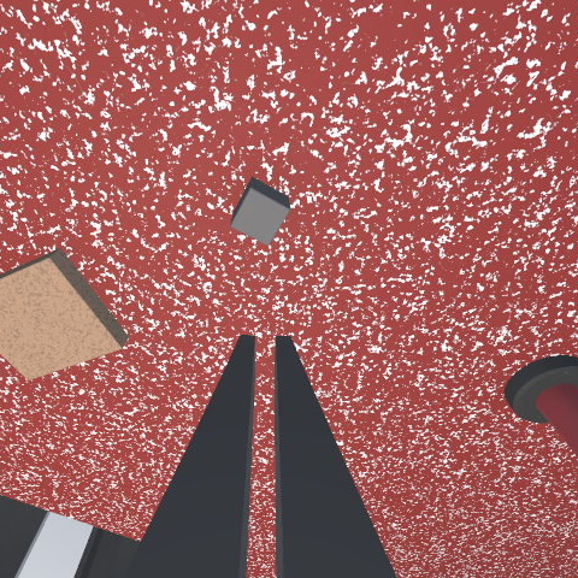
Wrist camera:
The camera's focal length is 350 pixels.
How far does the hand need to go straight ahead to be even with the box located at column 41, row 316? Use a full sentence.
Only counting the approach direction, the box located at column 41, row 316 is forward of the fingertip plane by 19.3 cm.

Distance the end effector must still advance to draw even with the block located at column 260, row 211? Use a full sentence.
Depth-wise, along the approach, the block located at column 260, row 211 lies in front of the fingers by 18.0 cm.

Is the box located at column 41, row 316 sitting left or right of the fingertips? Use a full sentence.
Relative to the end effector, the box located at column 41, row 316 falls on the left.

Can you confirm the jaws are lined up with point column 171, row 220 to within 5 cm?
no

